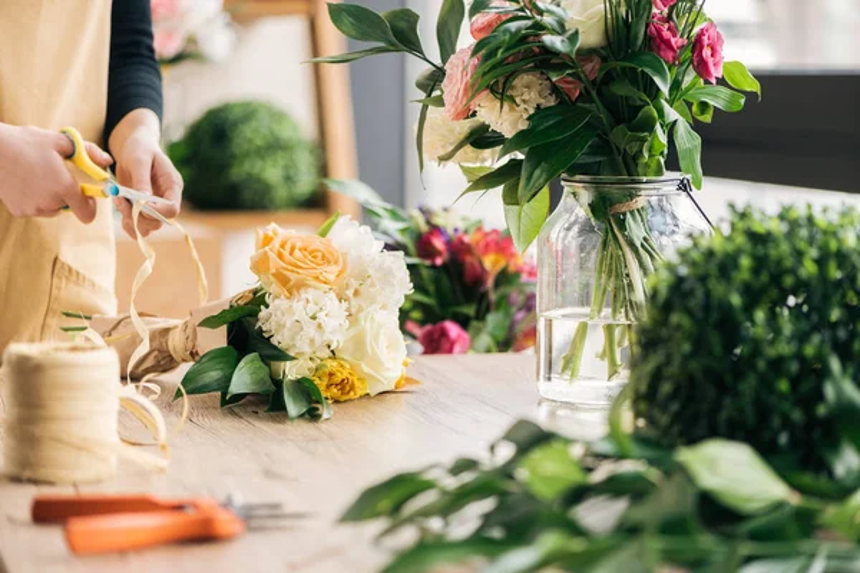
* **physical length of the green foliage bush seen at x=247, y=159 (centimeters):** 28
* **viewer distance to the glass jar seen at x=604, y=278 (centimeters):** 155
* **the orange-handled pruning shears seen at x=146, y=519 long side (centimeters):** 19
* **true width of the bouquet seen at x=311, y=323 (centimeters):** 17
